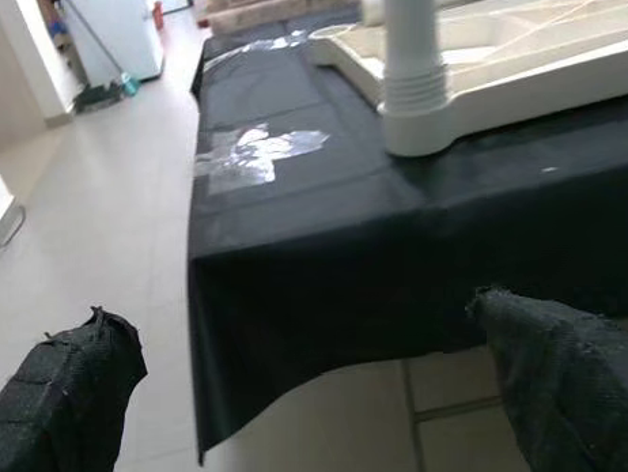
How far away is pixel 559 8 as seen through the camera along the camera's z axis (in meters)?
0.584

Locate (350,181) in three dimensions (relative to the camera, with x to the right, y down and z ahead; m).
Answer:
(0.025, -0.037, 0.393)

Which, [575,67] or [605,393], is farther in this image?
[575,67]

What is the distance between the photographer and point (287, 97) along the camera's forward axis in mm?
598

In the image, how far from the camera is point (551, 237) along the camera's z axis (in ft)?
1.113

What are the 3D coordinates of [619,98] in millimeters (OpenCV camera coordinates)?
(220, -98, 421)

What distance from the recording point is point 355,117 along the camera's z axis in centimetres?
50.7

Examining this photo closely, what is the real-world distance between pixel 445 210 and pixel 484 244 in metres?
0.031

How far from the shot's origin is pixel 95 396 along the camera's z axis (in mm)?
80

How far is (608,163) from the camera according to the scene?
1.130 ft

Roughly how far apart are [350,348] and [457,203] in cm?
11.2

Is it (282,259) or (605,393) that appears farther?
(282,259)

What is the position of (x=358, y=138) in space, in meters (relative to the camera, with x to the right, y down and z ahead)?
(0.036, -0.079, 0.461)

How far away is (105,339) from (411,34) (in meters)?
0.341

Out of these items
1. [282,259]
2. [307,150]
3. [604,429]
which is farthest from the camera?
[307,150]

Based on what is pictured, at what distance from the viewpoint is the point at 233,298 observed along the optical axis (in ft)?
1.107

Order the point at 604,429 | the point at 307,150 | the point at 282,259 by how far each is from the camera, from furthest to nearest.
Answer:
the point at 307,150 > the point at 282,259 > the point at 604,429

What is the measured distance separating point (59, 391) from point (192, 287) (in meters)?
0.273

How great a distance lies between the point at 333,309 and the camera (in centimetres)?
34.6

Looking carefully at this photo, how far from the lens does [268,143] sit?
1.604 feet

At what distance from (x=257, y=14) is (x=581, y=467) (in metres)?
1.326

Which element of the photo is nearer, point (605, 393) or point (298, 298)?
point (605, 393)

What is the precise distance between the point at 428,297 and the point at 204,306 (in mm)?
138
